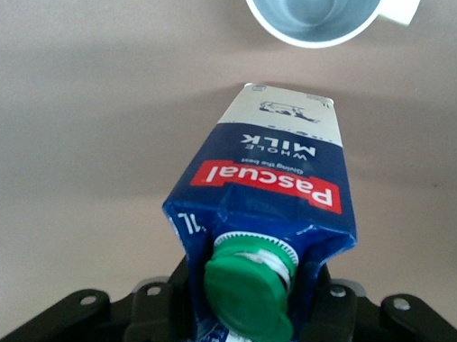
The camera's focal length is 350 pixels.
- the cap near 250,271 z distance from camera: 11 cm.
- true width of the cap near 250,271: 3 cm.
